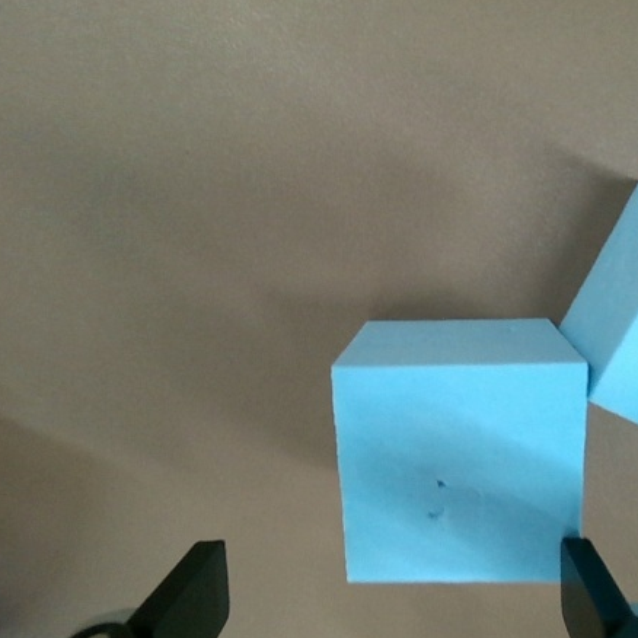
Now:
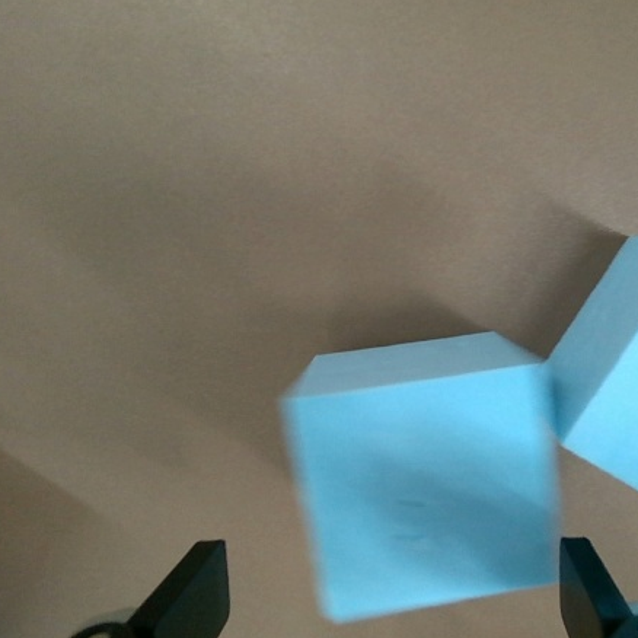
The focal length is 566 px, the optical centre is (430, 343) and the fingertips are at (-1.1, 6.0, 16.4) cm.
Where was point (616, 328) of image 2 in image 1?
out of view
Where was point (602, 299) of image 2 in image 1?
[617, 247]
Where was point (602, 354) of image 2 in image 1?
[623, 304]
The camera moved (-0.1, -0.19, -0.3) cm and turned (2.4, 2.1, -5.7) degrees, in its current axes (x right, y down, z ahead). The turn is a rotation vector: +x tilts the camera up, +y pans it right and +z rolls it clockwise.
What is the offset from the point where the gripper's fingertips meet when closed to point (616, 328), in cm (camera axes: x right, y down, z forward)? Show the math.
Same point in image 1: out of view, so can't triangulate
Depth by eye ≈ 14.6 cm
Right of the camera = (x - centre x) × depth / focal length = (616 - 430) × 14.6 / 566 = 4.8 cm
Down from the camera = (y - centre y) × depth / focal length = (328 - 343) × 14.6 / 566 = -0.4 cm
Offset = (right, down, depth) - fingertips = (4.8, -0.4, 14.6) - (-1.1, 6.0, 16.4) = (5.9, -6.4, -1.8) cm
Would closing now pinch that exact spot? no
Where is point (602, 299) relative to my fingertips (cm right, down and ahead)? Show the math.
Same point in image 1: (617, 247)
Lens distortion: small
Corrected for the turn = (617, 247) rotated by (-2.4, -2.1, 5.7) degrees = (601, 290)
Parallax in y = 290 - 299 = -9 px, too small to triangulate
Depth by eye ≈ 17.3 cm
Right of the camera = (x - centre x) × depth / focal length = (602 - 430) × 17.3 / 566 = 5.3 cm
Down from the camera = (y - centre y) × depth / focal length = (299 - 343) × 17.3 / 566 = -1.3 cm
Offset = (right, down, depth) - fingertips = (5.3, -1.3, 17.3) - (-1.1, 6.0, 16.4) = (6.4, -7.3, 0.9) cm
Would closing now pinch that exact spot? no
